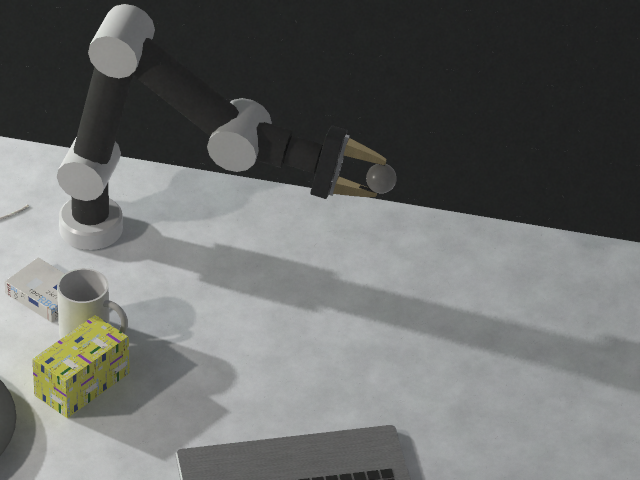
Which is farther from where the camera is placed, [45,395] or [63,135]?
[63,135]

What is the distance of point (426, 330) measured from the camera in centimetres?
388.4

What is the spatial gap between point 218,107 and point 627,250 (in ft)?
2.245

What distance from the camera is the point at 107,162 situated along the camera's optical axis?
391.3cm

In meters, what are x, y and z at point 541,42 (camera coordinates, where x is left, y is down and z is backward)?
(-0.469, -0.418, -5.682)

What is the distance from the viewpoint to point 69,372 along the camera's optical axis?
369.3 centimetres

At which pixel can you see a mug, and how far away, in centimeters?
(84, 300), 386.2 centimeters

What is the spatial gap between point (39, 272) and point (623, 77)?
202.1cm

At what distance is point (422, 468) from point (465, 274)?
40.3 centimetres

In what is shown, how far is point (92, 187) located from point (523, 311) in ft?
2.145

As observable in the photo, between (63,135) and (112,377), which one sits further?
(63,135)

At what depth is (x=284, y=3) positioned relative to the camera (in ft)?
18.884

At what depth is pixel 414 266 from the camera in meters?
3.986

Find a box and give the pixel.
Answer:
(36,288)

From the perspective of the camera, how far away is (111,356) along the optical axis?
3.740 meters

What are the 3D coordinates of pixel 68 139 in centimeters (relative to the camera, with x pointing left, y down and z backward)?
(50.5, -20.2, -539.3)

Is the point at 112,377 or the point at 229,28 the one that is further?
the point at 229,28

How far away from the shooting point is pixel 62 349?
146.71 inches

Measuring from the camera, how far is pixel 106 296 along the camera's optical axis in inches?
149.39
